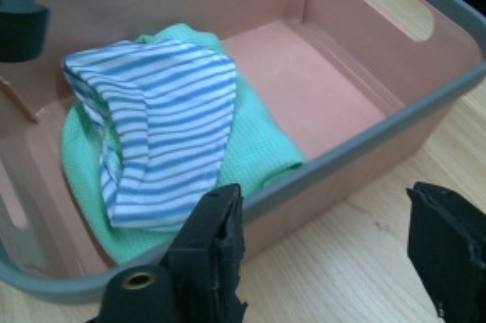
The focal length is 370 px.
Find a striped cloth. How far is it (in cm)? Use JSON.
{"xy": [153, 88], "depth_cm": 24.2}
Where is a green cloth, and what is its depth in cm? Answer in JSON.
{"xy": [263, 155], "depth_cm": 22.2}
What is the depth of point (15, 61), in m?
0.09
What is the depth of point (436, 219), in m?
0.09
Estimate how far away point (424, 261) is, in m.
0.09
